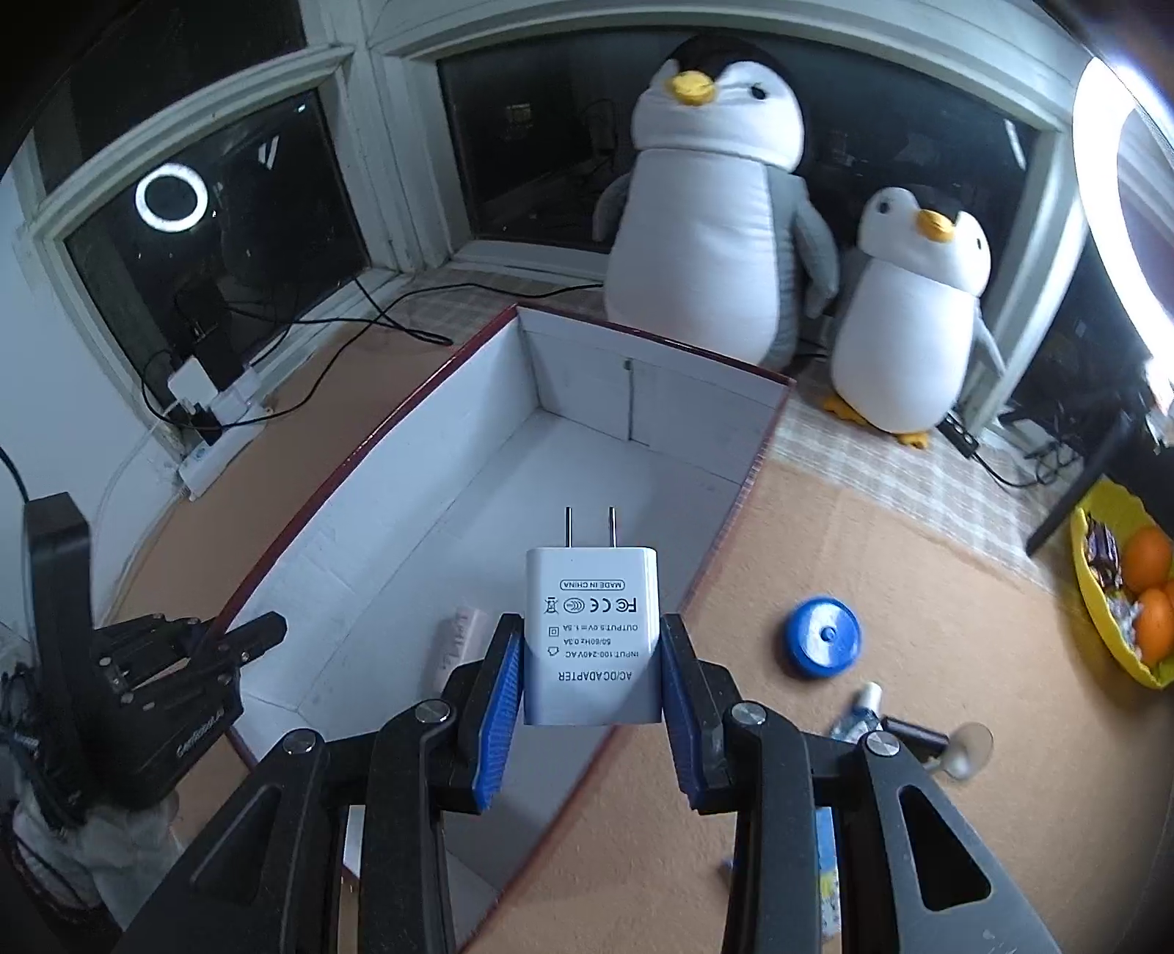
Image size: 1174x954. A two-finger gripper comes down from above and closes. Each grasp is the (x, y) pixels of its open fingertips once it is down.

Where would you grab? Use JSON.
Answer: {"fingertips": [[785, 597], [851, 685]]}

